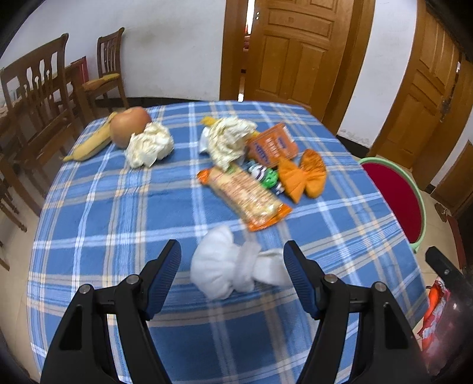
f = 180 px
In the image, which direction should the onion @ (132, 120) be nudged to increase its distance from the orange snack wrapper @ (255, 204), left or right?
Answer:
left
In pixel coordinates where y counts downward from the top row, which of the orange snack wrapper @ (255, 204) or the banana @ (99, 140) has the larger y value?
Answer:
the orange snack wrapper
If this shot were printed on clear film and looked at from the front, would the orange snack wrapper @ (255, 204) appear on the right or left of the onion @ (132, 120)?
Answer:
right
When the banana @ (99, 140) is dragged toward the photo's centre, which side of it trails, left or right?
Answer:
left
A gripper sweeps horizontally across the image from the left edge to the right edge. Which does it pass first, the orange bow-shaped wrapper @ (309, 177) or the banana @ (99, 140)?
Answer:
the banana
